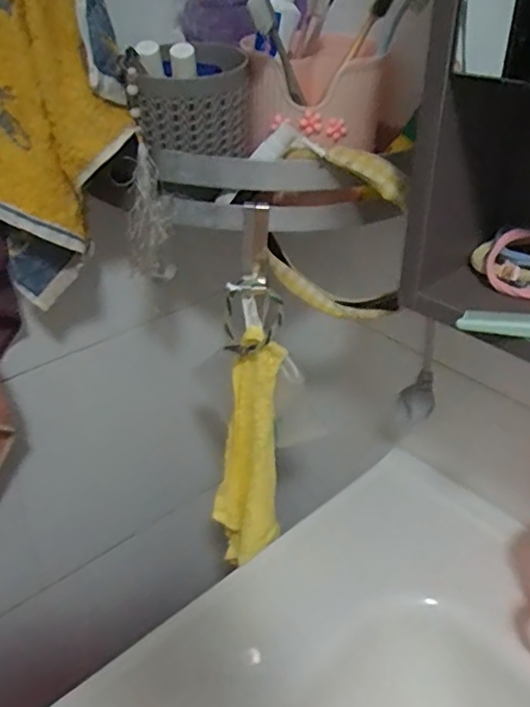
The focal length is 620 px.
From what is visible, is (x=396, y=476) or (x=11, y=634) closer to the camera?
(x=396, y=476)

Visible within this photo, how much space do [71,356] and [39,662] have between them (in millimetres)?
408

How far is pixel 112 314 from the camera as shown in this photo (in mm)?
646

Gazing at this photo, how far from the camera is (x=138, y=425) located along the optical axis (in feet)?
2.523

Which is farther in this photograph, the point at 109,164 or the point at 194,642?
the point at 194,642

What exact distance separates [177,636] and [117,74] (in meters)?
0.444

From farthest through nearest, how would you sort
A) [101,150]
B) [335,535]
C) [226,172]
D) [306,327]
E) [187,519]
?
[187,519], [306,327], [335,535], [226,172], [101,150]

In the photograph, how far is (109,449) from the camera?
75.8 centimetres

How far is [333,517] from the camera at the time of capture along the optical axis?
2.094 feet

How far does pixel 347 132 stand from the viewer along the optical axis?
0.489 meters

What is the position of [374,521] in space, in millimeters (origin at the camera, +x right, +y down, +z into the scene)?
(112, 170, 638)

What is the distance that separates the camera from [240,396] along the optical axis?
1.807 ft

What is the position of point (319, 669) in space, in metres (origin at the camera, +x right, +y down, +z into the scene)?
(0.045, 0.256, 0.515)

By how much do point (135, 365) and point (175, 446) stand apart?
15.2 centimetres

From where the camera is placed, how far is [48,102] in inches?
16.64

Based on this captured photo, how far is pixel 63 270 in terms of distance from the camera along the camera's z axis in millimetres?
513

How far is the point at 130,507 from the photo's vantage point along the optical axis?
2.662ft

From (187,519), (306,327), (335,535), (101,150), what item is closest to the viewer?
(101,150)

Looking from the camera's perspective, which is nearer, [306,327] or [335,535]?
[335,535]

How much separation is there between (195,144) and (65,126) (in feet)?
0.309

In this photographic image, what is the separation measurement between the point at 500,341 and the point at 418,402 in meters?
0.210

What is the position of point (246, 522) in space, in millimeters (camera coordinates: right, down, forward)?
(-17, 160, 599)

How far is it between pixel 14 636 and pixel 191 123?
2.090 feet
